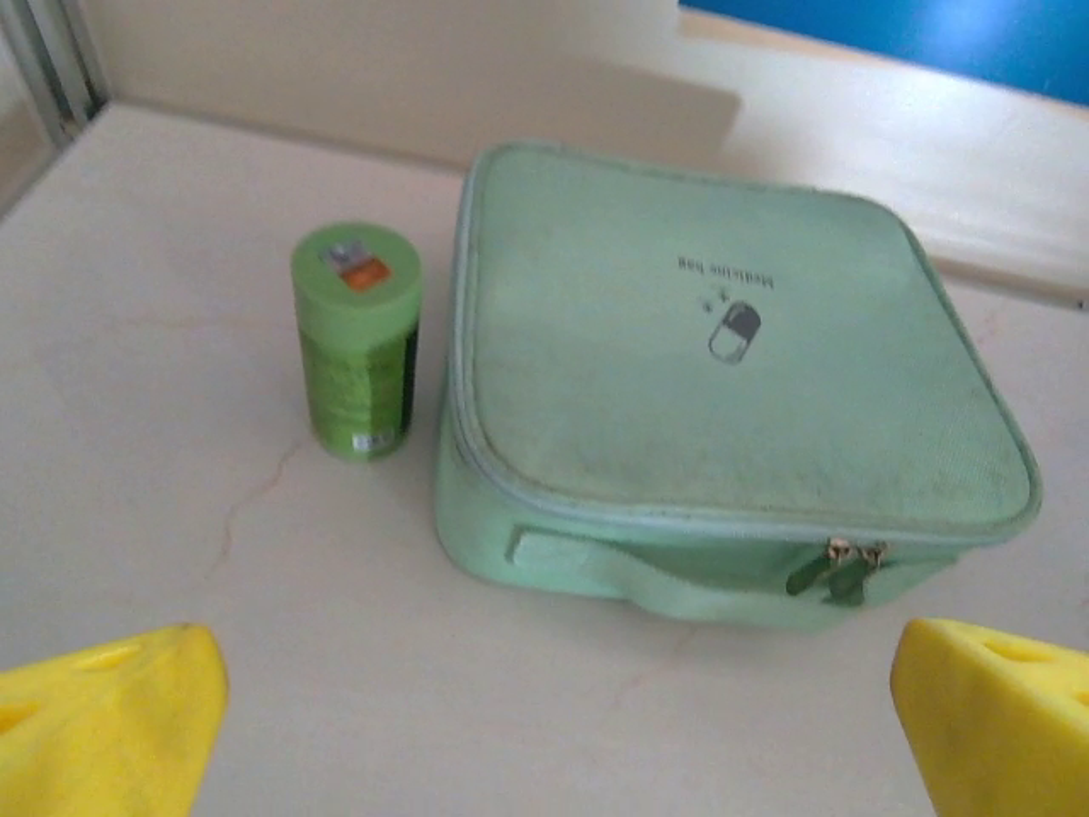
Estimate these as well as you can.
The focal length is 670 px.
Question: If the photo were flipped horizontally, which side would the green canister @ (358, 281) be on, left or right?
Answer: right

Question: Does the case @ (724, 409) need a smaller clear spot on the shelf than the green canister @ (358, 281) before the robot sets it down?
Answer: no

Question: Seen through the front of a slide of this image, which side holds the case @ (724, 409), right or left?
Answer: right

